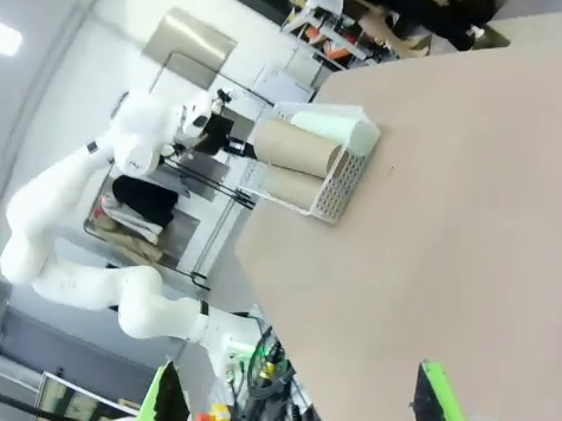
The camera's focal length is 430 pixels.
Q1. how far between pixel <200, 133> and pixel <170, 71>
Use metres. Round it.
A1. ~3.56 metres

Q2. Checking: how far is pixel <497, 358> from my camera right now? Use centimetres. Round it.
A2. ~35 centimetres

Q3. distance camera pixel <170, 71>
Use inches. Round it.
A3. ~159 inches

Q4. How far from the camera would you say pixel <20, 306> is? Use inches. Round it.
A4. ~163 inches

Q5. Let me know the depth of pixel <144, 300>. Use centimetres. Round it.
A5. ~99 centimetres

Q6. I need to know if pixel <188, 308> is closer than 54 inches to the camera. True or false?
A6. true

